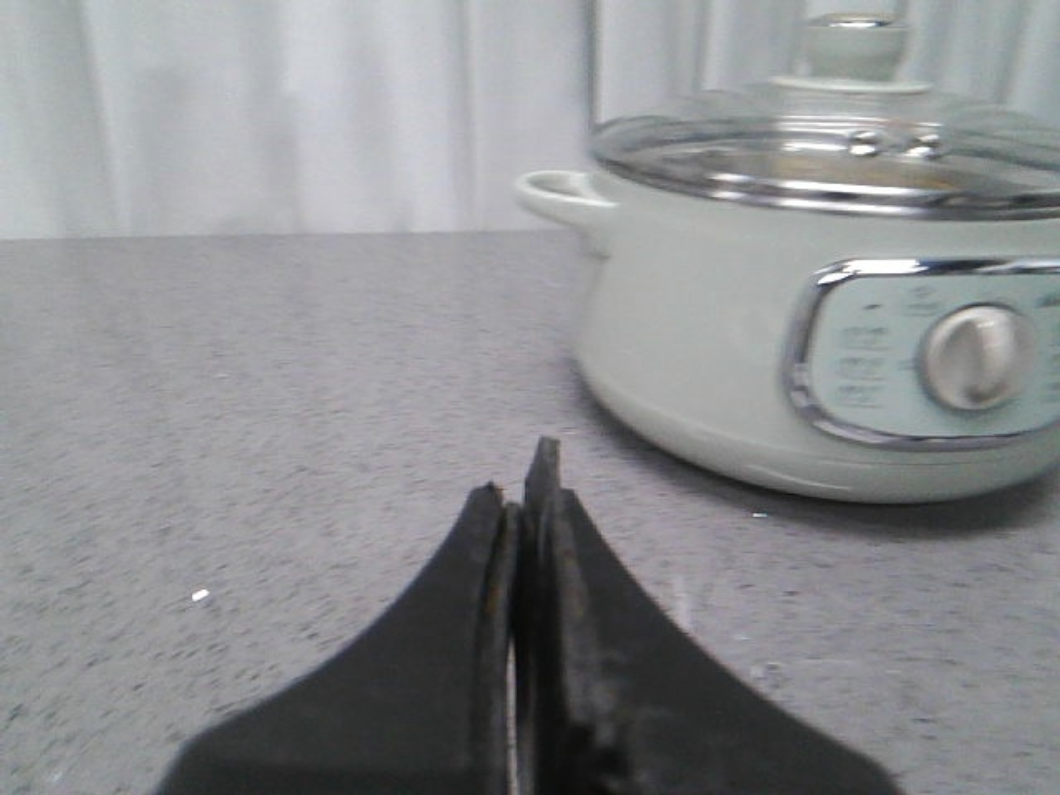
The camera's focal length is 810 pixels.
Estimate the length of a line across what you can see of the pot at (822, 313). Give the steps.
True size ≈ 18.4 cm
Edges: (787, 77), (787, 491)
Size in pixels = 491 − 77 = 414 px
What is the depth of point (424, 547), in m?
0.32
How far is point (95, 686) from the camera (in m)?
0.26
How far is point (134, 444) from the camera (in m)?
0.40
